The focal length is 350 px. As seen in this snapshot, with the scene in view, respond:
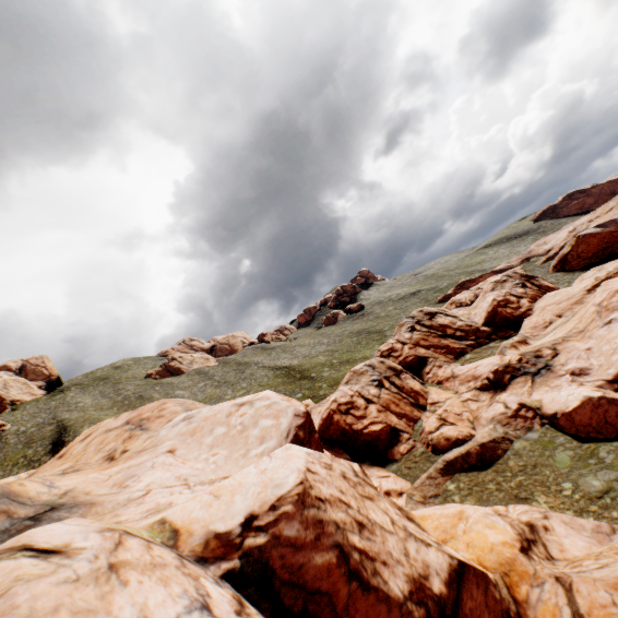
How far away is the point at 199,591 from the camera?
7.17 metres

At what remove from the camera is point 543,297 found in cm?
4961

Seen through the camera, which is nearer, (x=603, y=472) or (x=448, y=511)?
(x=448, y=511)

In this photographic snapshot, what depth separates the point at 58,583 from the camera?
5.81 m

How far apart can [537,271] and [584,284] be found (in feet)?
78.4

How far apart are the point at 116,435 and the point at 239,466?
35.3 feet

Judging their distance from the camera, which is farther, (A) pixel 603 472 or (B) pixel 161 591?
(A) pixel 603 472

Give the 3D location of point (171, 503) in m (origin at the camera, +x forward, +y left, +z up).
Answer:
(12.11, 4.73, -6.78)

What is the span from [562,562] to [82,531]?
17.9m

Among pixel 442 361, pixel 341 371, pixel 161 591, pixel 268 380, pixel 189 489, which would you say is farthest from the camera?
pixel 268 380

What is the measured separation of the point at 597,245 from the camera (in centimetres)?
5687

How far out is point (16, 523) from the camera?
1191 centimetres

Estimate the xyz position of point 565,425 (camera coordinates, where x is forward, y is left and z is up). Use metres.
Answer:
(27.00, -19.87, -9.10)

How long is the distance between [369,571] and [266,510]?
3155 mm

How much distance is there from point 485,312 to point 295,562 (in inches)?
1964

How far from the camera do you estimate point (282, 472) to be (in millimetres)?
11347

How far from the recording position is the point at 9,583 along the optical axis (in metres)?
5.73

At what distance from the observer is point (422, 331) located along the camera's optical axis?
51838mm

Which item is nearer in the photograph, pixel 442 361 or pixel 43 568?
pixel 43 568

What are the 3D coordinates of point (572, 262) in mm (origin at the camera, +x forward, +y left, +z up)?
(60033, -45504, 7808)

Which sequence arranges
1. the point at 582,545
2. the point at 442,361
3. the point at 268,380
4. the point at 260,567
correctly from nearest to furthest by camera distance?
the point at 260,567
the point at 582,545
the point at 442,361
the point at 268,380

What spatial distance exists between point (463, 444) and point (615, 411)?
11.1 m

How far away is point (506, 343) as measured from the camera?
4059 cm
